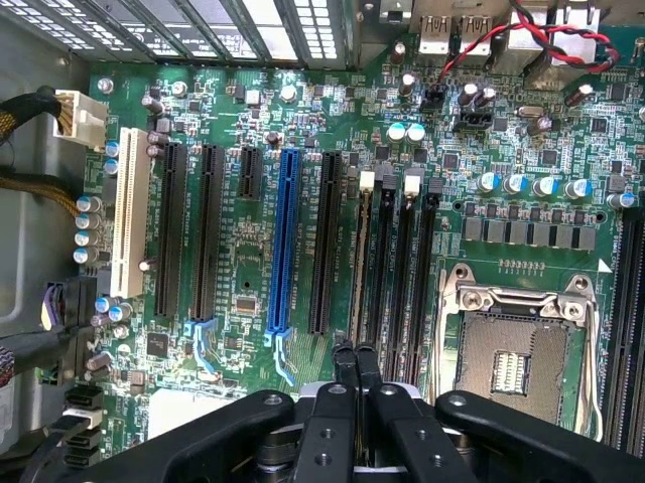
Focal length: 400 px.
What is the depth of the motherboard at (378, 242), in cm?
20.1
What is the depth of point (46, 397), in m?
0.212
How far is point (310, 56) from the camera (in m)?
0.185
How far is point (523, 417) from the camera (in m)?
0.094
